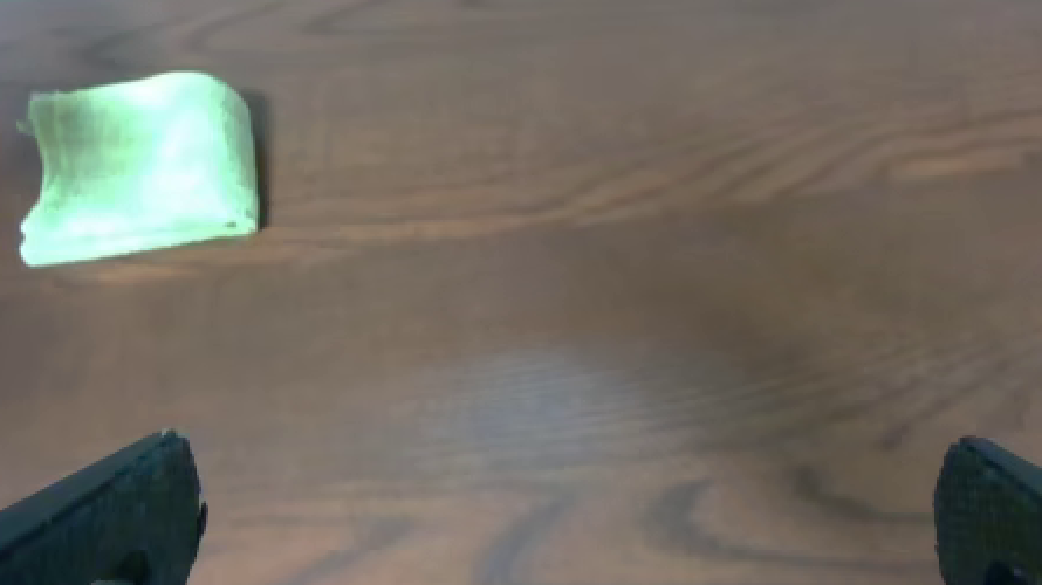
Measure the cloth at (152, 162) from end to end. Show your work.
Physical span ~ 13.9 cm
Opposite edges: (43, 179), (251, 147)
Span in pixels = sqrt((251 - 43)**2 + (179 - 147)**2) = 210 px
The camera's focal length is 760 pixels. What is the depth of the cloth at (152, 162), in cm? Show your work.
Depth = focal length * physical span / span in pixels = 760 * 13.9 / 210 = 50.3 cm
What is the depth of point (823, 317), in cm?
46.1
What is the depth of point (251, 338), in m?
0.470
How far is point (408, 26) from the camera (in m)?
0.645
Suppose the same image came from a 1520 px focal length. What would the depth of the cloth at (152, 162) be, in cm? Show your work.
Depth = focal length * physical span / span in pixels = 1520 * 13.9 / 210 = 100.6 cm
